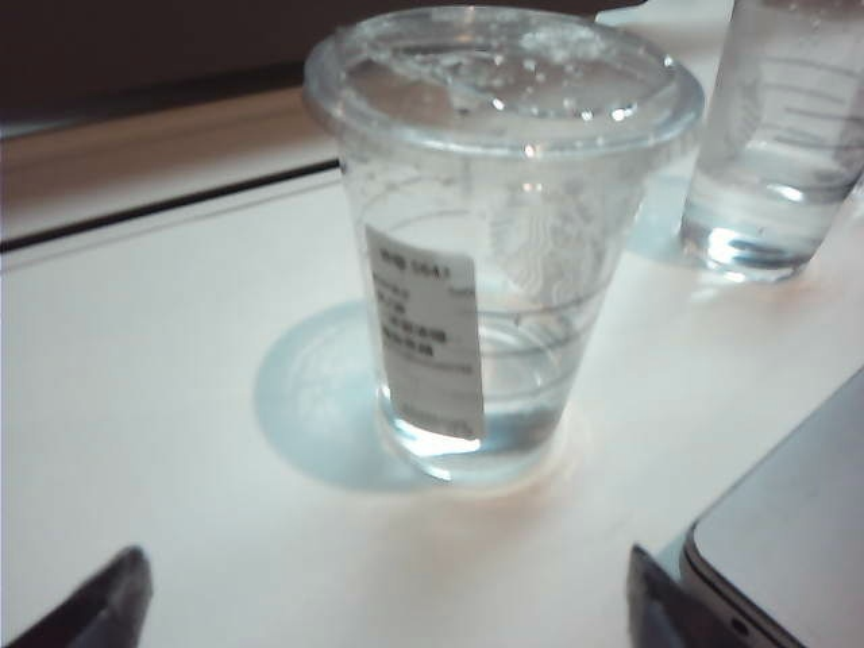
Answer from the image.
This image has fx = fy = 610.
Q: Relative to the hand, does the laptop fall on the left or right?
A: right
Q: In the image seen by the wrist camera, must the arm shift upward or downward to aim at the cup located at (463,250)?
A: up
Q: What's the along-axis gap between the gripper tips and the cup located at (463,250)? No need to be exact.
A: 7 centimetres
Q: Along the line the hand is pointing, how far ahead of the fingertips does the laptop lie? No need to be exact.
A: 6 centimetres
